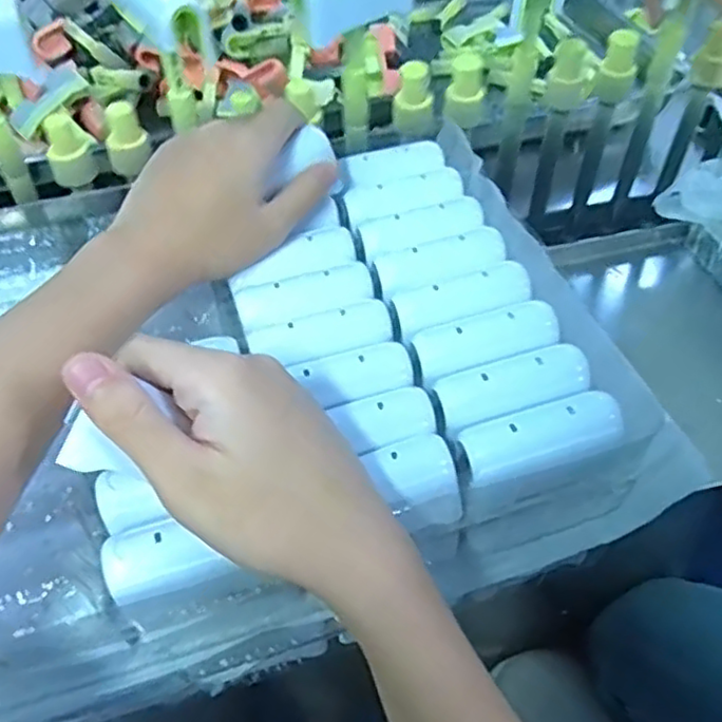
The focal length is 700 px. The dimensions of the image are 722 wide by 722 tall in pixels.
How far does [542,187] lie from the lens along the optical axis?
57.3cm

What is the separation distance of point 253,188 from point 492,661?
0.475 meters

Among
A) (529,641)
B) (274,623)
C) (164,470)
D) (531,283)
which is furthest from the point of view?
(529,641)

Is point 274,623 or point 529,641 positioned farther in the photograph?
point 529,641

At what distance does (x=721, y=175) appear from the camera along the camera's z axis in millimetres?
566

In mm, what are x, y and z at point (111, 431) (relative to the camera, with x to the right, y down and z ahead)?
(-85, 24, 238)

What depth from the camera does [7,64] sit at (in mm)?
391

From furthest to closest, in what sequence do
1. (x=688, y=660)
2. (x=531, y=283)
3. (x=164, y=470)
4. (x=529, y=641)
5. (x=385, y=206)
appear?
(x=529, y=641) → (x=688, y=660) → (x=385, y=206) → (x=531, y=283) → (x=164, y=470)

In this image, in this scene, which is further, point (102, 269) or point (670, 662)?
point (670, 662)

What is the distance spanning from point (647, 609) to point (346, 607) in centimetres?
39.2

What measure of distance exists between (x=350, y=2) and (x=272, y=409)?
0.274 m

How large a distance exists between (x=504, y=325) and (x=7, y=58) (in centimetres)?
30.9

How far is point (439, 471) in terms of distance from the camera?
312mm

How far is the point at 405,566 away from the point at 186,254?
7.58 inches

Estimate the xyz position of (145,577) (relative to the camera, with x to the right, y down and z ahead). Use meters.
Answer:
(-0.087, 0.087, 0.282)

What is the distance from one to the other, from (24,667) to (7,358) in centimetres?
13.8

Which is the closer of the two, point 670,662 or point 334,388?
point 334,388

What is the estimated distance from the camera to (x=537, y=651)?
2.018 feet

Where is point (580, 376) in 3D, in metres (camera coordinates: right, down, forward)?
(0.107, 0.007, 0.341)

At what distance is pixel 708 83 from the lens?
1.677ft

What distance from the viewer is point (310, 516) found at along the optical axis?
243 mm

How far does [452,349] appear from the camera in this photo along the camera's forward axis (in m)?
0.352

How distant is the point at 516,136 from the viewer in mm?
515
